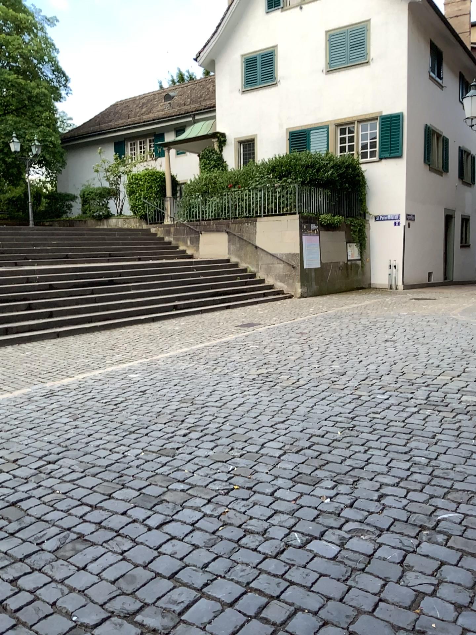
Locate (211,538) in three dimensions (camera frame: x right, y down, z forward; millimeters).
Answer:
(-141, 1108, 2623)

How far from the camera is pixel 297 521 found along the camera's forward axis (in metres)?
2.74

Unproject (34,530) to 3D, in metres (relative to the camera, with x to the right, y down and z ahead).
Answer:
(-1.09, 1.15, 2.81)

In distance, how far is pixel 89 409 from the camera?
4934 mm

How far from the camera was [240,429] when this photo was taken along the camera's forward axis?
415 centimetres

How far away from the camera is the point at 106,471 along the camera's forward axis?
3.50 metres

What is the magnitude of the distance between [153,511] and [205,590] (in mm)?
778

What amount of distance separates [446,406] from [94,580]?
3.18m

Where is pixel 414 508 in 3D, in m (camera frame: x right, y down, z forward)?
(0.93, 1.03, 2.81)

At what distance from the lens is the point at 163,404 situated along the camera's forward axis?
4953mm

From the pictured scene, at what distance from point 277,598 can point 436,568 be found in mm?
724

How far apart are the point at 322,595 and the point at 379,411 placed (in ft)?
7.87

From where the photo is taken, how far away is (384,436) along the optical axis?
384 centimetres

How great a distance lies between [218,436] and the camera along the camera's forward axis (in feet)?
13.2

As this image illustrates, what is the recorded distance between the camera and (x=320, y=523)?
2705 millimetres

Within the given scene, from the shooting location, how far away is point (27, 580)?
93.3 inches
